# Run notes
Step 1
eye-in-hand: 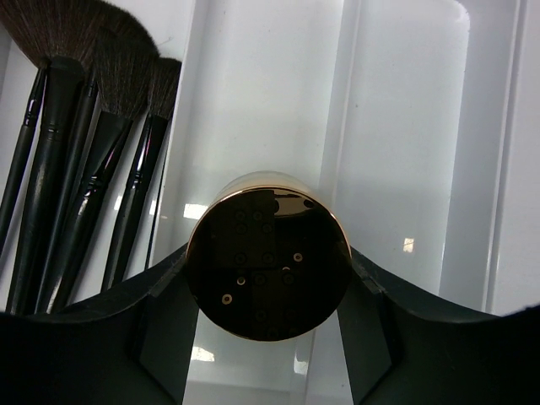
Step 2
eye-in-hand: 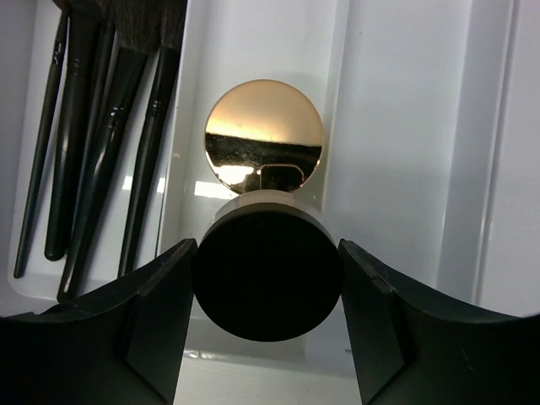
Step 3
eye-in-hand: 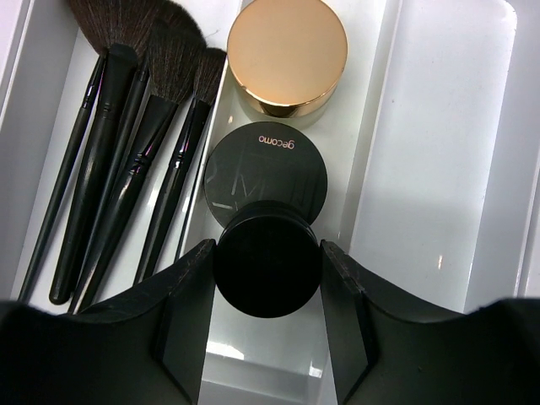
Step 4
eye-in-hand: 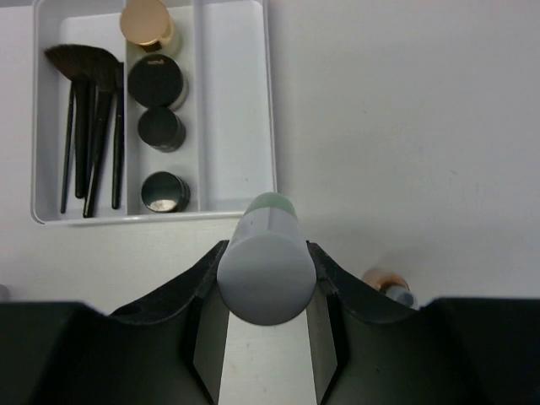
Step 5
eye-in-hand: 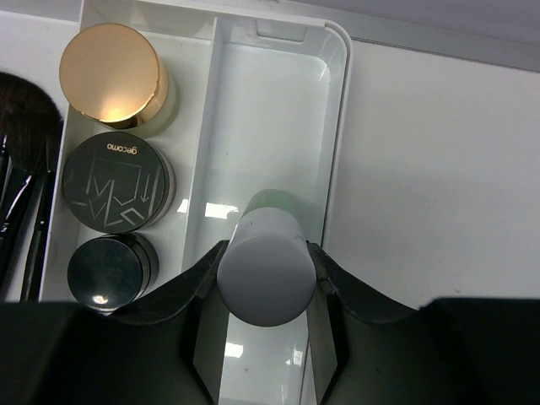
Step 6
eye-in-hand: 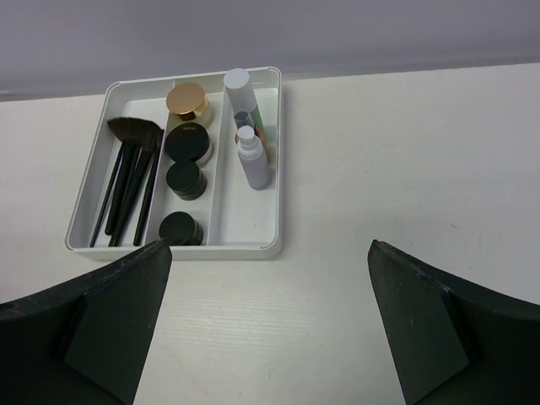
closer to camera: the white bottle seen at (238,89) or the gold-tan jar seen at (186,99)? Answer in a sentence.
Of the white bottle seen at (238,89) and the gold-tan jar seen at (186,99), the camera is closer to the white bottle.

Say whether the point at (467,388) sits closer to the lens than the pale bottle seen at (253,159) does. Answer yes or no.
Yes.

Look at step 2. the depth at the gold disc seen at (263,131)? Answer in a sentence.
Seen from the camera, the gold disc seen at (263,131) lies at a depth of 165mm.

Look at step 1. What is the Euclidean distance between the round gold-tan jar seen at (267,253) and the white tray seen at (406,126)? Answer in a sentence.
In the real scene, the round gold-tan jar seen at (267,253) and the white tray seen at (406,126) are separated by 131mm, point to point.

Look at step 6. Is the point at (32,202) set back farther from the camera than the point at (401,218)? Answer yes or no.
Yes.

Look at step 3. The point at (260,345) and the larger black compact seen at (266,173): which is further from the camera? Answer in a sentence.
Of the two, the point at (260,345) and the larger black compact seen at (266,173), the farther is the point at (260,345).

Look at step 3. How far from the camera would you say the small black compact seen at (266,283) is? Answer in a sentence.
The picture puts the small black compact seen at (266,283) at a depth of 139mm.

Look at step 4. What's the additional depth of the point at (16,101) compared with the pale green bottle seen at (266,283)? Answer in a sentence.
The depth gap between the pale green bottle seen at (266,283) and the farther point at (16,101) is 313mm.

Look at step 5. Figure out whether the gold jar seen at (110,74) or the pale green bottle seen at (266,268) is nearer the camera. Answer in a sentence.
Of the two, the pale green bottle seen at (266,268) and the gold jar seen at (110,74), the one nearest the camera is the pale green bottle.

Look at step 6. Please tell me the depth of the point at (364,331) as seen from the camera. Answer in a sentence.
The estimated depth of the point at (364,331) from the camera is 352mm.

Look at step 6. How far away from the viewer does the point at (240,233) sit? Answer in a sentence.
In camera coordinates, the point at (240,233) has a depth of 416mm.

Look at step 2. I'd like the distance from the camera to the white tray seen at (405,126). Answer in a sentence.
Seen from the camera, the white tray seen at (405,126) lies at a depth of 198mm.

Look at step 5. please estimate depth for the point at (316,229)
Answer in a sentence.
Looking through the camera, the point at (316,229) is about 225mm away.

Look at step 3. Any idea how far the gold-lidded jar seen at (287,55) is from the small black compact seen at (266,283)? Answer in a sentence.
The segment joining the gold-lidded jar seen at (287,55) and the small black compact seen at (266,283) has a length of 103mm.

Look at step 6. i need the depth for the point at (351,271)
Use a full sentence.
The distance from the camera to the point at (351,271) comes out to 379mm.

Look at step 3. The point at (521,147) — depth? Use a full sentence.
The distance from the camera to the point at (521,147) comes out to 174mm.

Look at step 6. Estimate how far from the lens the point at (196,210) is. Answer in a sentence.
The z-distance from the camera to the point at (196,210) is 439mm.

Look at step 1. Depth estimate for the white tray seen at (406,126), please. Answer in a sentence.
The distance from the camera to the white tray seen at (406,126) is 196mm.

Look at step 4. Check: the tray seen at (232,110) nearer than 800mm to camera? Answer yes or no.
Yes.

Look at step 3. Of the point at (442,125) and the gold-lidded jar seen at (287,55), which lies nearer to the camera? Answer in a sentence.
Between the gold-lidded jar seen at (287,55) and the point at (442,125), the nearer to the camera turns out to be the gold-lidded jar seen at (287,55).

